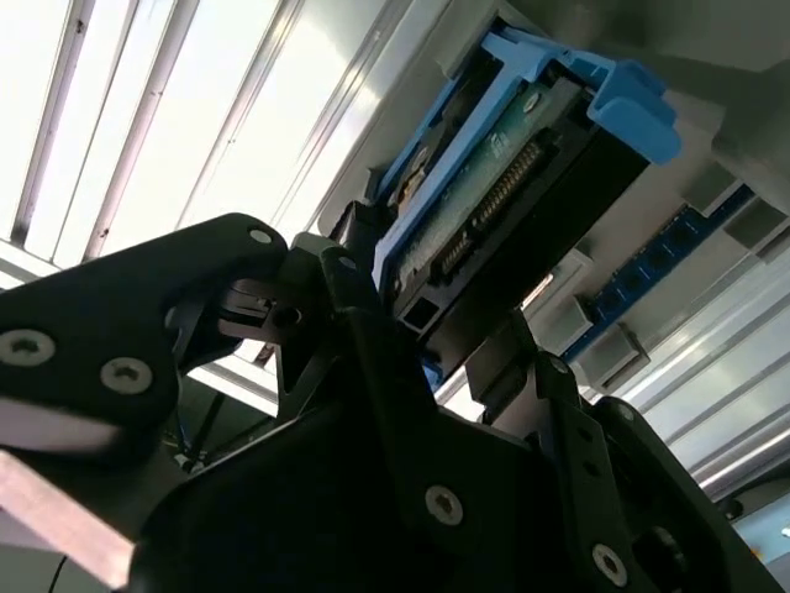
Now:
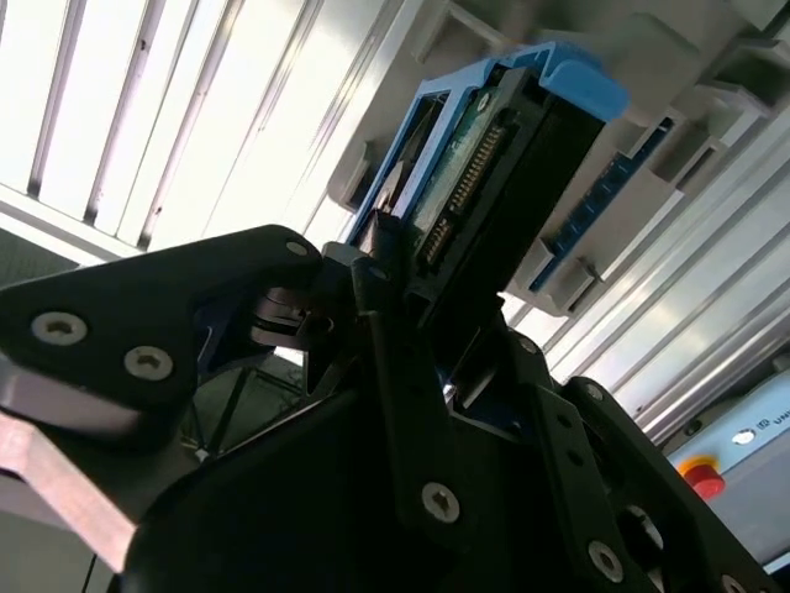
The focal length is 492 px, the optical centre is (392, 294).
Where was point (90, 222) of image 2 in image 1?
[20, 244]
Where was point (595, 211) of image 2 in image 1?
[651, 278]
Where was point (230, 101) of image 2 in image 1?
[192, 105]
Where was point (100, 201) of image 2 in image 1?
[32, 218]
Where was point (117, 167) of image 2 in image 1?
[51, 177]
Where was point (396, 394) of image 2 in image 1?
on the gripper
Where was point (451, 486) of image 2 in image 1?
on the gripper
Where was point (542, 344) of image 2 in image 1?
hidden
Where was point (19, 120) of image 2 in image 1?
out of view
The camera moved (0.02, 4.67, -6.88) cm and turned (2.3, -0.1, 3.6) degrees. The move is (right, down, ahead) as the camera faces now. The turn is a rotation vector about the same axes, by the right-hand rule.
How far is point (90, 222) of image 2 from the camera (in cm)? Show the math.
In image 1: (20, 244)
Lens distortion: small
Corrected for the turn = (20, 244) rotated by (-2.3, 0.1, -3.6) degrees = (20, 287)
Shift in x = 20 − 90 = -70 px
Pixels from centre = 20 − 392 = -372 px
Depth = (focal length × move right − pixels from centre × move ahead) / shift = (492 × 0.02 − (-372) × (-6.88)) / (-70) = (9.84 − 2559.36) / (-70) = -2549.52 / (-70) = 36.4 cm
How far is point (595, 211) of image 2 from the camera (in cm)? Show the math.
In image 1: (651, 278)
Lens distortion: small
Corrected for the turn = (651, 278) rotated by (-2.3, 0.1, -3.6) degrees = (651, 281)
Shift in y = 281 − 211 = 70 px
Pixels from centre = 281 − 294 = -13 px
Depth = (focal length × move down − pixels from centre × move ahead) / shift = (492 × 4.67 − (-13) × (-6.88)) / 70 = (2297.64 − 89.44) / 70 = 2208.2 / 70 = 31.5 cm
